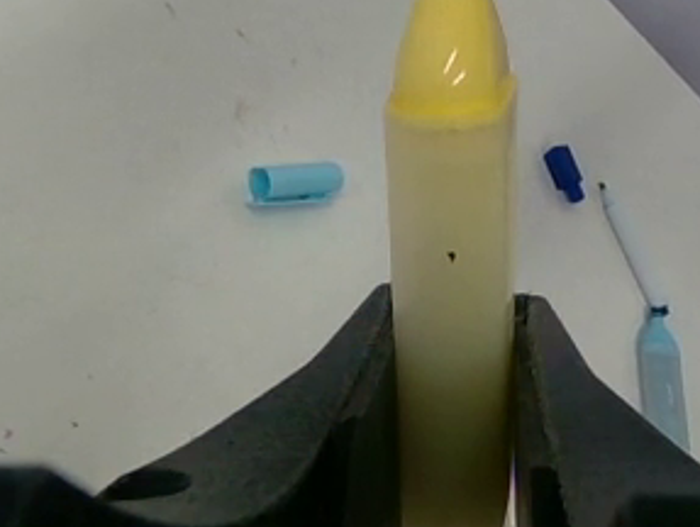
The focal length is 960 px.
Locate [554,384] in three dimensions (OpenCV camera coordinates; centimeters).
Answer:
(2.2, 1.3, 10.2)

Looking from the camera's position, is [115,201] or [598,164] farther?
[598,164]

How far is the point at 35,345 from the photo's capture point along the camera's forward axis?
391 millimetres

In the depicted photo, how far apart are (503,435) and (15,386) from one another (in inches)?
11.62

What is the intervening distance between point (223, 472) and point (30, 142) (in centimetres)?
37.0

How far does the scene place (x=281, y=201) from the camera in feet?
1.475

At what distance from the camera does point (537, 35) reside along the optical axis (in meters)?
0.597

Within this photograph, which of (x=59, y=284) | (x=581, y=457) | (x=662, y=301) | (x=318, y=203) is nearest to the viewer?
(x=581, y=457)

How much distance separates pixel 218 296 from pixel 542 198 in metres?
0.204

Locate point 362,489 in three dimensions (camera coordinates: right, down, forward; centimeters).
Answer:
(0.1, 1.8, 7.8)

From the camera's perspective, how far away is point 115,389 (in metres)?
0.396

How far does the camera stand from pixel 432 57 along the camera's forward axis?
0.102 meters

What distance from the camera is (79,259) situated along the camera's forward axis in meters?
0.412

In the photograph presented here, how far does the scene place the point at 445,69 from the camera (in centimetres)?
10.2

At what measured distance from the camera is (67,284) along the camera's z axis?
1.329 ft

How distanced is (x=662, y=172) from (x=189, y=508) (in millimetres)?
567

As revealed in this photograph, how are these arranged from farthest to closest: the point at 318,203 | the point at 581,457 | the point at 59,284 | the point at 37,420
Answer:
the point at 318,203 > the point at 59,284 > the point at 37,420 > the point at 581,457

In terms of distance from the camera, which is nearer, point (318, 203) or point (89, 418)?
point (89, 418)

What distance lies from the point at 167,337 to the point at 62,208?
2.74 inches

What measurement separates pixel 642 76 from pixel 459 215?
0.566 metres

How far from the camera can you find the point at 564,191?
1.781 feet

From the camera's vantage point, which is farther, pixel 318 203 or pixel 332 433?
pixel 318 203

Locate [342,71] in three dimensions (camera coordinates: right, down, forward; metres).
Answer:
(-0.003, -0.103, 0.514)
